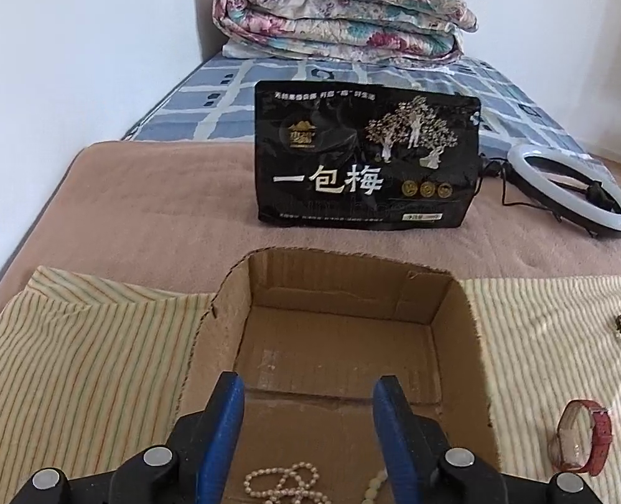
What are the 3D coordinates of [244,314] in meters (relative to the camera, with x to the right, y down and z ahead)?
(-0.052, 0.049, 0.297)

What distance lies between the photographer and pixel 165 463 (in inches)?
2.77

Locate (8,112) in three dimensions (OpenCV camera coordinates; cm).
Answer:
(-34.8, -17.4, 32.3)

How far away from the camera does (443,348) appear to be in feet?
0.897

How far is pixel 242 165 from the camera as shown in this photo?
49.2cm

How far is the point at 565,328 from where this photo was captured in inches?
12.45

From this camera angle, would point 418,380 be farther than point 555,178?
No

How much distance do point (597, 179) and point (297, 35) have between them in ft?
2.700

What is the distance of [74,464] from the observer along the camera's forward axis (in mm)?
199

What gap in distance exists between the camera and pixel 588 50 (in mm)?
1238

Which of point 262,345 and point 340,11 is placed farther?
point 340,11

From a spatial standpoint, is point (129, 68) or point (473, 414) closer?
point (473, 414)

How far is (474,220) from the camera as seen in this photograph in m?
0.443

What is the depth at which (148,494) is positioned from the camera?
0.060 m

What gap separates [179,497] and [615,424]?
362 millimetres

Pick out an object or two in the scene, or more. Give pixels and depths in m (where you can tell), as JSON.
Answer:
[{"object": "pearl necklace", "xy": [286, 501]}, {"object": "red watch", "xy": [585, 436]}, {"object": "cardboard box", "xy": [475, 370], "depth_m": 0.221}]

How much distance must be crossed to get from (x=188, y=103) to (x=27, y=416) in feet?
2.220

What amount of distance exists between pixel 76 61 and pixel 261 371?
513 mm
